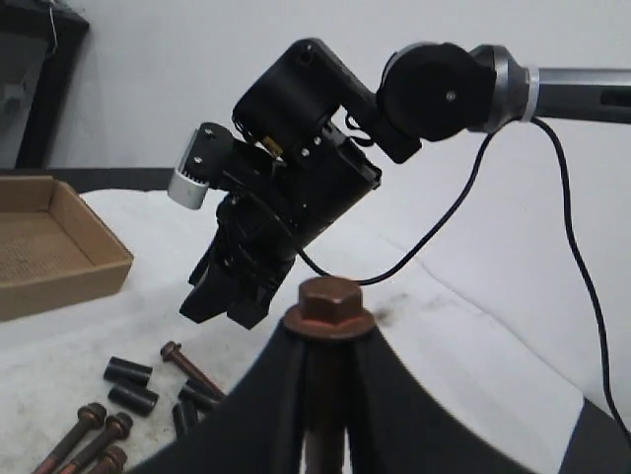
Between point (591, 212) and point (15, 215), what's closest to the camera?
Weighing point (591, 212) against point (15, 215) for camera distance, the nearer is point (15, 215).
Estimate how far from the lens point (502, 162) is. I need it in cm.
The distance from the camera to point (502, 162) is 71.5 centimetres.
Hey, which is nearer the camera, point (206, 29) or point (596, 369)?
Out of point (206, 29) and point (596, 369), closest to the camera is point (596, 369).
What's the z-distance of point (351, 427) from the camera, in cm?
The range from the camera to point (351, 427) is 10.2 centimetres.
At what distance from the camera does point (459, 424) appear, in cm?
Judging by eye, point (459, 424) is 7.4 centimetres from the camera.
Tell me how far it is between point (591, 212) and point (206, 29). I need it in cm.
The straight-line distance between point (591, 212) and point (206, 29) is 79.1 centimetres.
